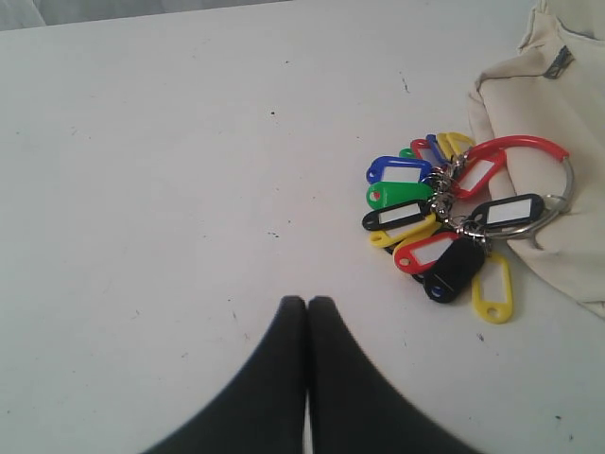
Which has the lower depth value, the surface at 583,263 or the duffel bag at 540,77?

The surface at 583,263.

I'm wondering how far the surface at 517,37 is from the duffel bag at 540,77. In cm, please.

Around 14.8 cm.

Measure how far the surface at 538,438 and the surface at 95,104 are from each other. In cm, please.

Around 46.3 cm.

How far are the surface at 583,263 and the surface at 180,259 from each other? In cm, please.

Around 23.8 cm.

